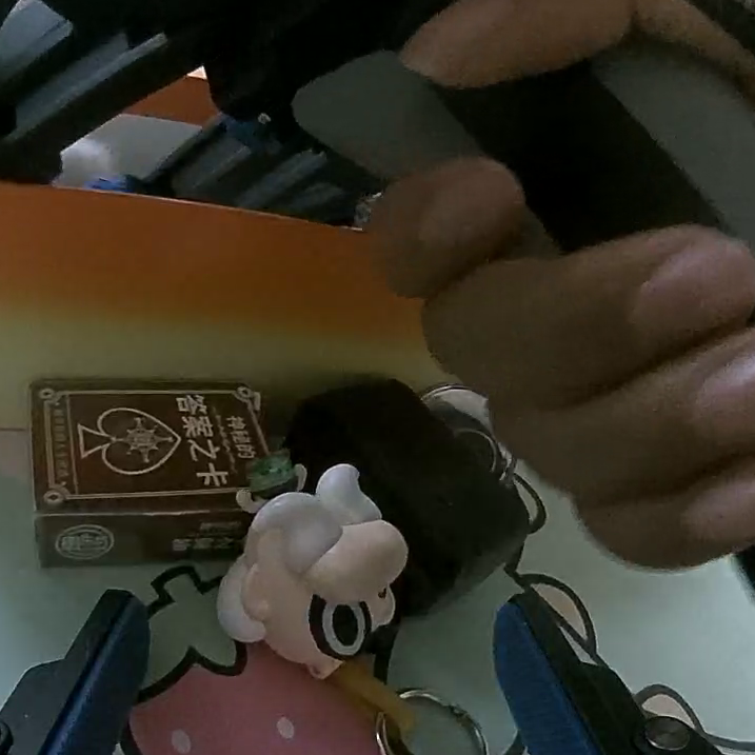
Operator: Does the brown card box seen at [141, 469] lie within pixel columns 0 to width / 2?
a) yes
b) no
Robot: a)
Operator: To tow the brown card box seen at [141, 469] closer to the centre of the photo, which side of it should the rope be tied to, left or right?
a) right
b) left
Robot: a)
